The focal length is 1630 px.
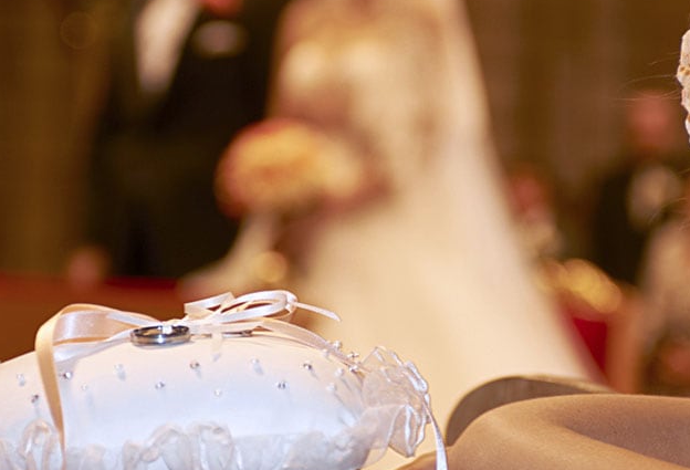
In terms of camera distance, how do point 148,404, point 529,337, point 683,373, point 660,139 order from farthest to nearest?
1. point 660,139
2. point 683,373
3. point 529,337
4. point 148,404

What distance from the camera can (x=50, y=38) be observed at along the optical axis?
1064cm

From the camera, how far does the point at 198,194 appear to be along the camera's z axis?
6.89 meters

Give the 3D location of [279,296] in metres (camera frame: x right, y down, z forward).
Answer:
(-0.06, 0.05, 1.39)

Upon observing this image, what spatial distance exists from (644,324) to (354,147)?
3.03m

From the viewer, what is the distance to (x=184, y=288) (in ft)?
20.4

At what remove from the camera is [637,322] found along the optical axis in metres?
7.57

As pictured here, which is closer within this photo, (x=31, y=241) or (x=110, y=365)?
(x=110, y=365)

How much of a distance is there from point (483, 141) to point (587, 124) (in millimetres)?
4645

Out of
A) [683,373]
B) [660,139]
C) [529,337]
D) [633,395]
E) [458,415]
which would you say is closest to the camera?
[633,395]

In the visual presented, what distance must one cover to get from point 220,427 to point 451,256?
5.01m

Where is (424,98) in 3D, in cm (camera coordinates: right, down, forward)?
(30, -52, 626)

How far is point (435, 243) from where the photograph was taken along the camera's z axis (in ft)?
20.5

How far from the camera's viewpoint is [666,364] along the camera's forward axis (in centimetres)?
822

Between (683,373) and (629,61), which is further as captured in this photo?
(629,61)

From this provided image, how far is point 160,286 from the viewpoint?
6028 mm

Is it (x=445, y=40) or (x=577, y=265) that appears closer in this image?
(x=445, y=40)

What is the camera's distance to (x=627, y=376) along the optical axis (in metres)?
6.63

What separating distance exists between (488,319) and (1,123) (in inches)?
213

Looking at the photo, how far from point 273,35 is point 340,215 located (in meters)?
0.99

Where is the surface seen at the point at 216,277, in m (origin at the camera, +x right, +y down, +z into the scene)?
(-0.53, 0.17, 6.77)

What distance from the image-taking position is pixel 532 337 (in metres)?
6.07

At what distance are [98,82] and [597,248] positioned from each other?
3.14 metres
